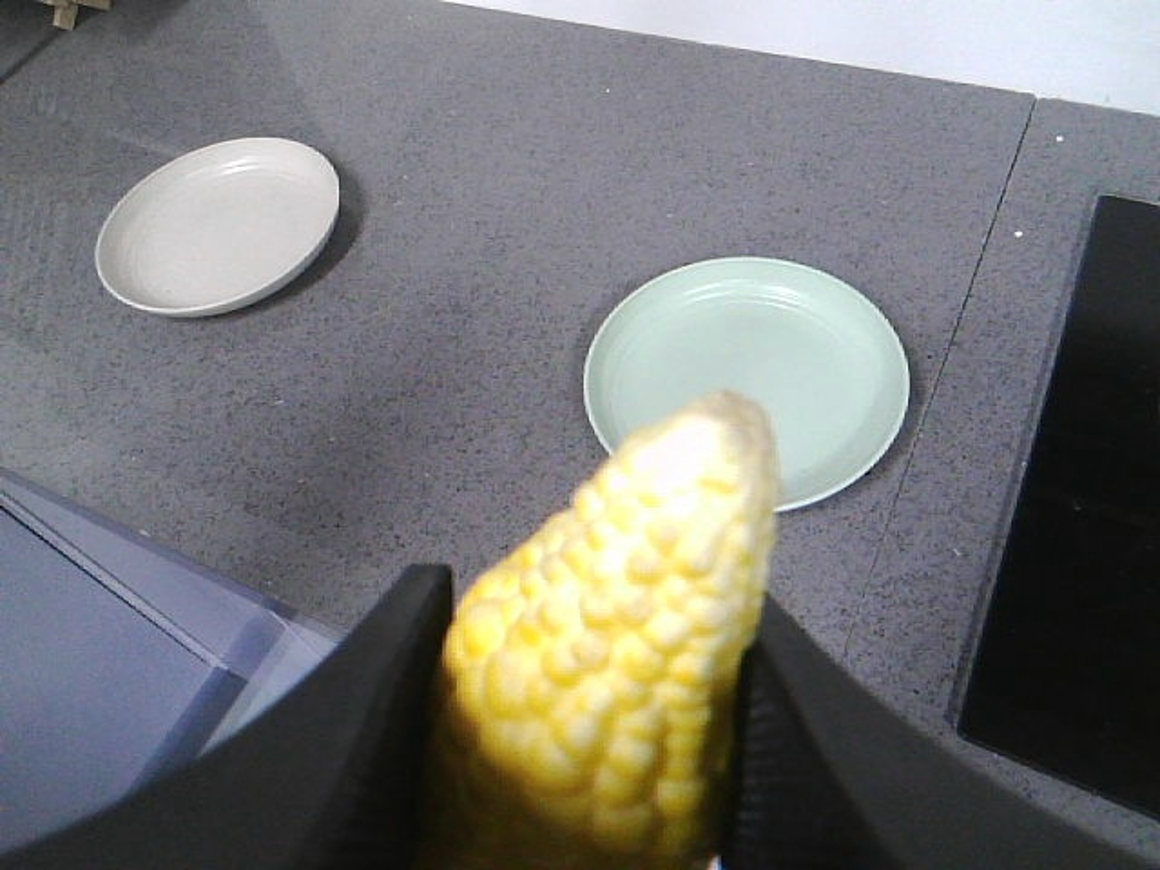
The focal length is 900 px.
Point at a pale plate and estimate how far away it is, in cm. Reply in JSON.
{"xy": [774, 330], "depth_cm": 59.0}
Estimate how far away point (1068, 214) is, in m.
0.618
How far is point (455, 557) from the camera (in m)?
0.535
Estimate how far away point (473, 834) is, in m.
0.095
